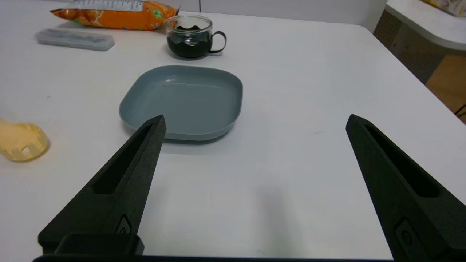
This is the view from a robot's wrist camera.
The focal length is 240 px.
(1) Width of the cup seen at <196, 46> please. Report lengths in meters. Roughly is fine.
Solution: 0.09 meters
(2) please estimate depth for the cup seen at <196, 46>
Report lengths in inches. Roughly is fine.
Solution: 15 inches
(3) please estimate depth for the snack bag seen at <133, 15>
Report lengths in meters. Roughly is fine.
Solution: 0.44 meters
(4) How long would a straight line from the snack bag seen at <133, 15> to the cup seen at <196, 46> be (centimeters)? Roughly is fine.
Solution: 17 centimeters
